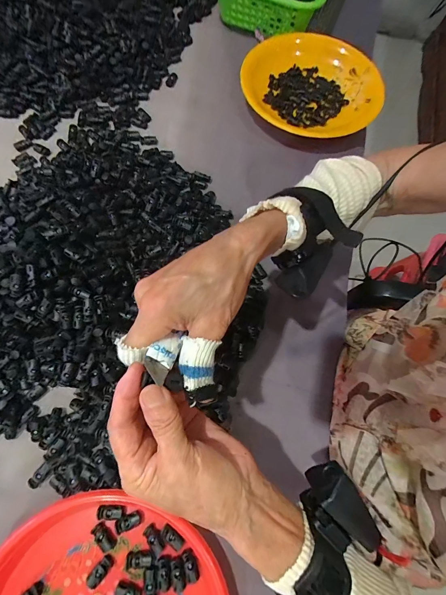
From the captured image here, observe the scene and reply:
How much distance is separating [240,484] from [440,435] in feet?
0.571

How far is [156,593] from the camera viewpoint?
11.44 inches

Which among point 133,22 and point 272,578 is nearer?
point 272,578

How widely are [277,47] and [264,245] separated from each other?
1.679 ft

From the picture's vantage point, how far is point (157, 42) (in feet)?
1.730

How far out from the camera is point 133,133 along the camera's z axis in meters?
0.480

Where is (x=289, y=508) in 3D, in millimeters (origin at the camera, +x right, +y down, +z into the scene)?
(51, 162, 217)

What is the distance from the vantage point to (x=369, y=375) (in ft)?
1.042

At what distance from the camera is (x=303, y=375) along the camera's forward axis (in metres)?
0.374

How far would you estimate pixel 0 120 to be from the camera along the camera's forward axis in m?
0.479

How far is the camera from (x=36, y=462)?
0.325 meters

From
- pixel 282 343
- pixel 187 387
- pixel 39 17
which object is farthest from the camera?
pixel 39 17

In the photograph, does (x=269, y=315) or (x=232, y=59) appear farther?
(x=232, y=59)

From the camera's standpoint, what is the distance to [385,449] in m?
0.288

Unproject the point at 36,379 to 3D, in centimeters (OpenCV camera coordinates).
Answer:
(-22.7, 10.0, 34.5)

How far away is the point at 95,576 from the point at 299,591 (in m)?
0.226

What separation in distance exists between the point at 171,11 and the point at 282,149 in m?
0.380

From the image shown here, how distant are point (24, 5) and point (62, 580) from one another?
832mm

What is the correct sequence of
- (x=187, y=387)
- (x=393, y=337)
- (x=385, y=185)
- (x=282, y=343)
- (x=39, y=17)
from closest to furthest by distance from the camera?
(x=187, y=387) → (x=385, y=185) → (x=393, y=337) → (x=282, y=343) → (x=39, y=17)

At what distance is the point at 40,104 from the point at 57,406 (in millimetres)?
498

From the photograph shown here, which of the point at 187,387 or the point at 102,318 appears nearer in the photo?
the point at 187,387

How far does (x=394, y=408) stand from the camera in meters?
0.290

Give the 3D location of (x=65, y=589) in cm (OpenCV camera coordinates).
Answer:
(-16.4, 30.3, 29.4)
